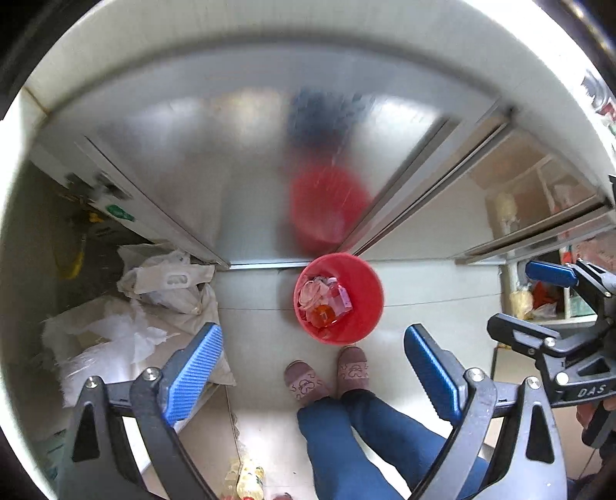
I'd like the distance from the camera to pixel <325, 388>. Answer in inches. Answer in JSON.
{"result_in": 27.3}

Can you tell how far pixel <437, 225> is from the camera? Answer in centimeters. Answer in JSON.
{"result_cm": 42.2}

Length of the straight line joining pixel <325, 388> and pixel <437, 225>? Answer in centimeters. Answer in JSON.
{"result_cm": 60.4}

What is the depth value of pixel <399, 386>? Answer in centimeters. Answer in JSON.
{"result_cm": 72.1}

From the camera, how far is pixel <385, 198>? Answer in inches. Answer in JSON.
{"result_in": 11.8}

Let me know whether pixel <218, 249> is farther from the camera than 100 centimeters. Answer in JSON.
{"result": false}

